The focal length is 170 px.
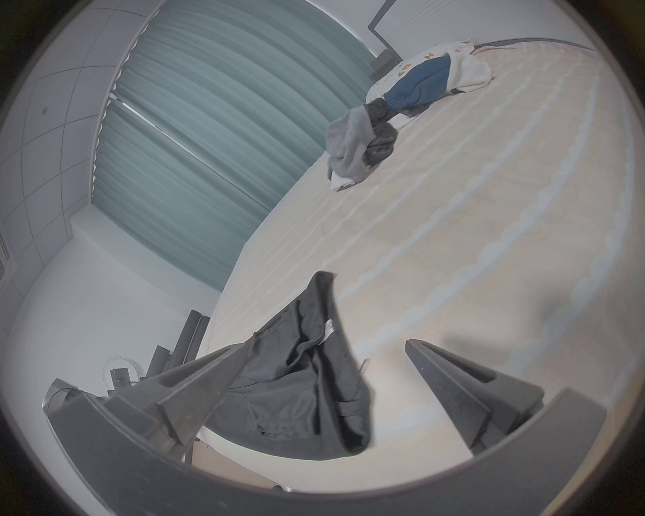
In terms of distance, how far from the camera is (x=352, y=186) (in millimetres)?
393

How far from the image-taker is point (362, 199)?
320mm

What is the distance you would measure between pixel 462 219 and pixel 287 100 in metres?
1.598

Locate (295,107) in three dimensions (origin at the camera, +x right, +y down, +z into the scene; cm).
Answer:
(-21.6, -121.9, 112.5)

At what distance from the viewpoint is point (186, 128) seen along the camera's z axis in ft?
3.572

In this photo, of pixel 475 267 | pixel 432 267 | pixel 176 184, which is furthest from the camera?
pixel 176 184

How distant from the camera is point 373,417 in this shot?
0.361 ft

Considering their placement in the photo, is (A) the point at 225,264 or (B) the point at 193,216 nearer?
(B) the point at 193,216

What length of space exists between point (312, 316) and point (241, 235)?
1.884 metres

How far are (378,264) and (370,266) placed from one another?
0.038 ft

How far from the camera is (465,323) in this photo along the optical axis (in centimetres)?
10.3

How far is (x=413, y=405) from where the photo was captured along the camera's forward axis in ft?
0.315

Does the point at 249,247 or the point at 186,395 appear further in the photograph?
the point at 249,247

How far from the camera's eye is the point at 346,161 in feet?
1.118

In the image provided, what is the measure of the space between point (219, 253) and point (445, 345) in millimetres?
2334

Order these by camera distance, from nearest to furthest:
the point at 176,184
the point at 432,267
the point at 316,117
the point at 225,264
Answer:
the point at 432,267, the point at 316,117, the point at 176,184, the point at 225,264

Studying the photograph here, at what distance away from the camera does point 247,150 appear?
131.4 centimetres

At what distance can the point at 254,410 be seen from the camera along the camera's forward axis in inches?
7.75

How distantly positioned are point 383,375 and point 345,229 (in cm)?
23.8

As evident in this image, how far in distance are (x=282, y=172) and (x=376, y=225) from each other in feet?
4.869

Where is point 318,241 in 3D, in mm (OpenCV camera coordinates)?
(-7, -36, 367)

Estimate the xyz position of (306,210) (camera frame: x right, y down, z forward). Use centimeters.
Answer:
(-5.1, -16.0, 56.7)

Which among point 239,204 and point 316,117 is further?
point 239,204
